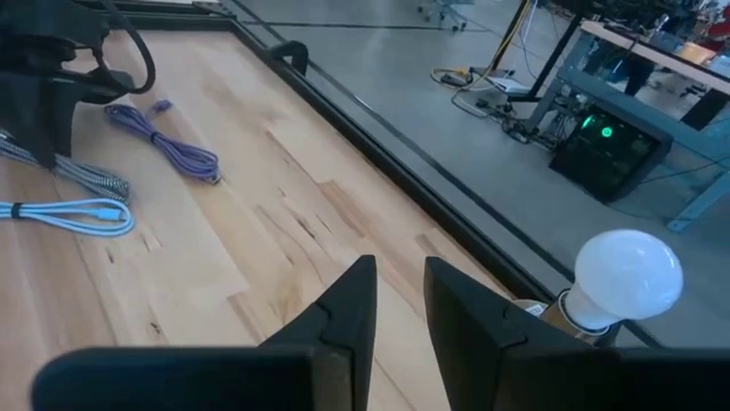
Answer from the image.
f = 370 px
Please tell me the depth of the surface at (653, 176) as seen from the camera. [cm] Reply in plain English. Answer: Approximately 281.8 centimetres.
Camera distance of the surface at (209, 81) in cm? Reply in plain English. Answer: Roughly 54.0 centimetres from the viewpoint.
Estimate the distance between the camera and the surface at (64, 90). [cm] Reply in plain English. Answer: I'd estimate 33.0 centimetres.
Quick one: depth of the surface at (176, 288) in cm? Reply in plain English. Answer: 29.4 centimetres, roughly.
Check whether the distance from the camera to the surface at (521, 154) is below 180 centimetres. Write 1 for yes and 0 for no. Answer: 0
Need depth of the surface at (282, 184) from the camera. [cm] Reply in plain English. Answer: It's about 42.0 centimetres away.
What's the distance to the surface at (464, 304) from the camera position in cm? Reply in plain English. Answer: About 7.6 centimetres.
